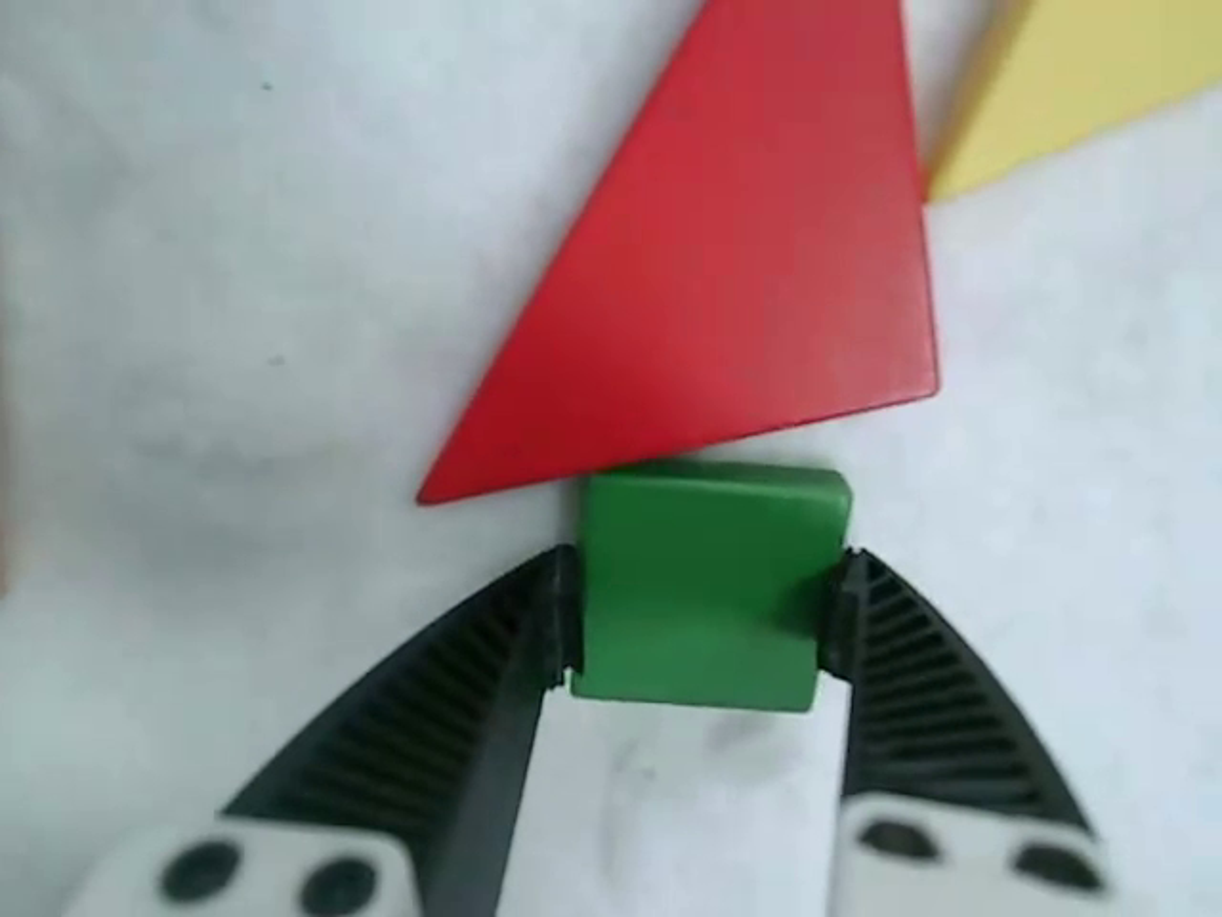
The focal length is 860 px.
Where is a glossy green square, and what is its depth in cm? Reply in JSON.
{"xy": [711, 575], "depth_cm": 11.7}
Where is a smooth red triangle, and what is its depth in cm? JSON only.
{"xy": [745, 287], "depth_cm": 10.3}
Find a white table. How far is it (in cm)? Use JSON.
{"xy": [193, 287], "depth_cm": 11.0}
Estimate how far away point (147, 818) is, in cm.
14.1
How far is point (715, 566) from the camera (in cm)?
11.6
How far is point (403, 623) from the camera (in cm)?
12.7
